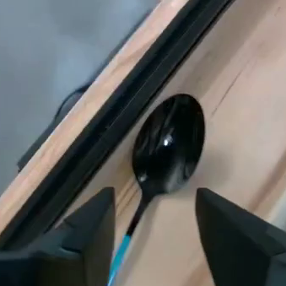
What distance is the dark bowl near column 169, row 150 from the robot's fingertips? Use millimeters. Approximately 58 millimeters.
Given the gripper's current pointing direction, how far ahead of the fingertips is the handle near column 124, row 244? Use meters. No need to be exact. Approximately 0.04 meters.
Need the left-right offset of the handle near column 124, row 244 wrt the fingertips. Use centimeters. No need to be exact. Left 2 centimeters.
